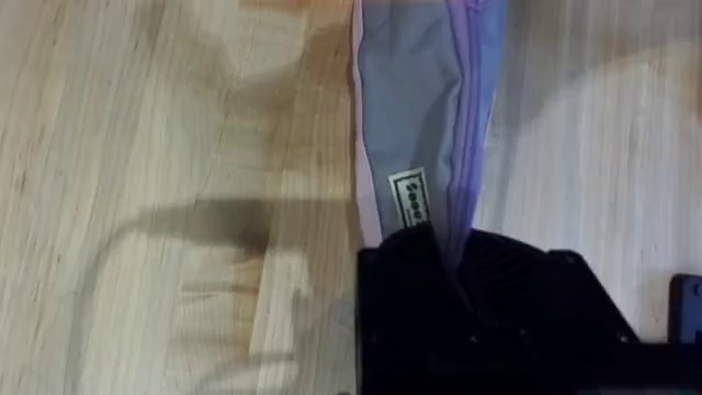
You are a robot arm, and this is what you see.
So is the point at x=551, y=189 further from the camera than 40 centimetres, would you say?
no
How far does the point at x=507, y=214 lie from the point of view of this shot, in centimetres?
It's roughly 27.7 centimetres from the lens.
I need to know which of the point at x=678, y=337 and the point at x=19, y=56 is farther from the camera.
The point at x=678, y=337 sits farther back.
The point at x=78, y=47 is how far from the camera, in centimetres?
Its depth is about 24.8 centimetres.
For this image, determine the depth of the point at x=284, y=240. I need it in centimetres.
Around 25.3 centimetres.
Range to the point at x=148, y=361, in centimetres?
23.5 centimetres.
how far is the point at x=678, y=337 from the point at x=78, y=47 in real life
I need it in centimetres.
Best guess: 44.4 centimetres.
